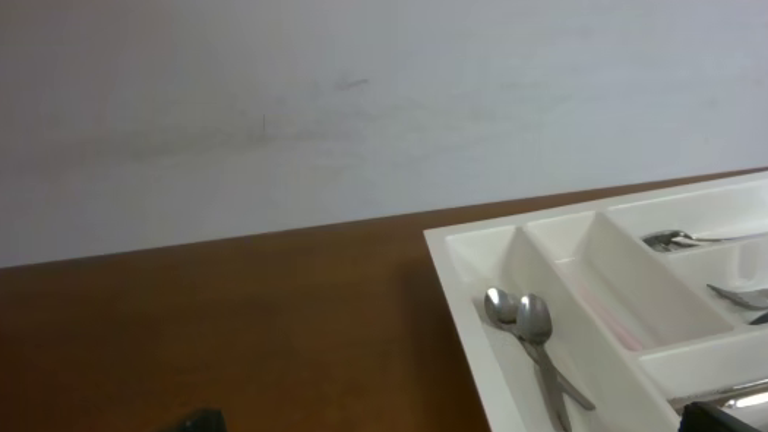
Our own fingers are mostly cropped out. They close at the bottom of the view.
Hey, is the fork near (x=755, y=299) within 40 in of your fingertips right now? yes
The metal spoon near (x=502, y=303): nearer than 30 in to the end effector's fingertips? yes
